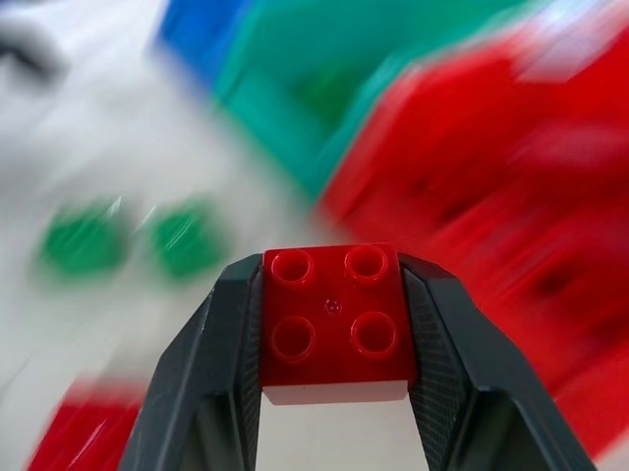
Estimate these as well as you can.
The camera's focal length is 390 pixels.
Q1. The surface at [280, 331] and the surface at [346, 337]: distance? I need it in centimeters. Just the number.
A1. 1.4

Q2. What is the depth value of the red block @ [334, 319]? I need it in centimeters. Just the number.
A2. 8.2

